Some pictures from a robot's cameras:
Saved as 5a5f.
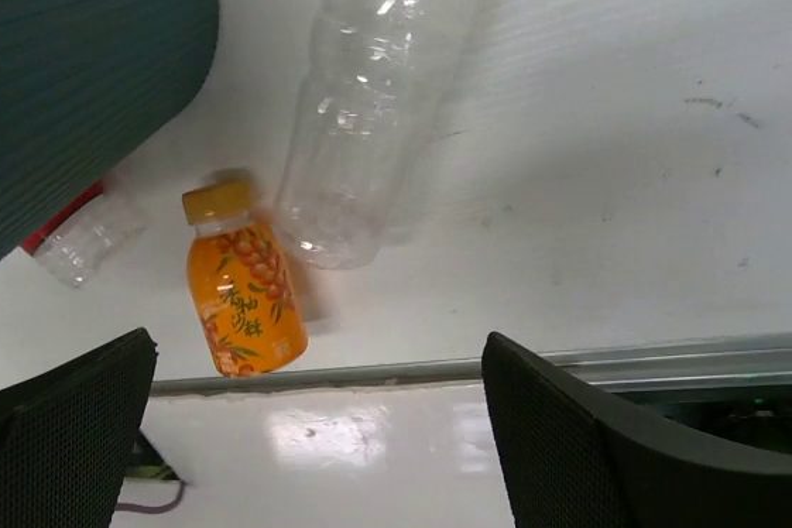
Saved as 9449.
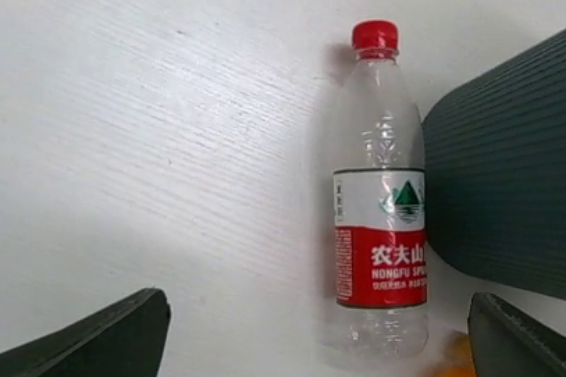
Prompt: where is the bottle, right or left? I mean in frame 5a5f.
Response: Left.

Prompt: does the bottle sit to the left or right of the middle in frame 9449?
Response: Right.

